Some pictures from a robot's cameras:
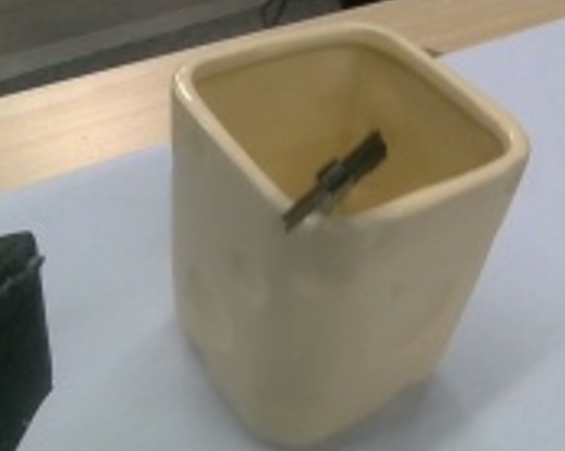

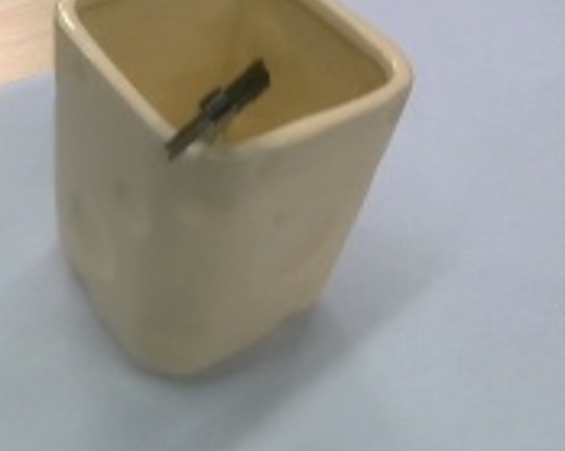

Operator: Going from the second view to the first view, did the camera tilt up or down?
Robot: up
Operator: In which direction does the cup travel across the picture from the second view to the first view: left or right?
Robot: right
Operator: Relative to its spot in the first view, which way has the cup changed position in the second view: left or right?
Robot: left
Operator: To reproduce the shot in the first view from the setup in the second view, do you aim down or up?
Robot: up
